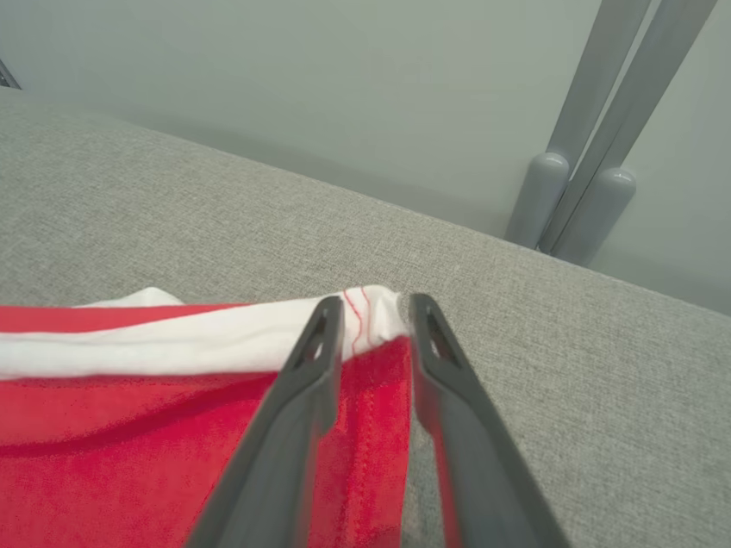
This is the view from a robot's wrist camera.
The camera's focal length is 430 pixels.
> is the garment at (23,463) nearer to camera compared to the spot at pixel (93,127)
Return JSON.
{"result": true}
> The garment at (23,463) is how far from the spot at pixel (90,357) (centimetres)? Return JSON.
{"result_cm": 4}
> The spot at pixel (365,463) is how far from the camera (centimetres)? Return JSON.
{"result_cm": 14}
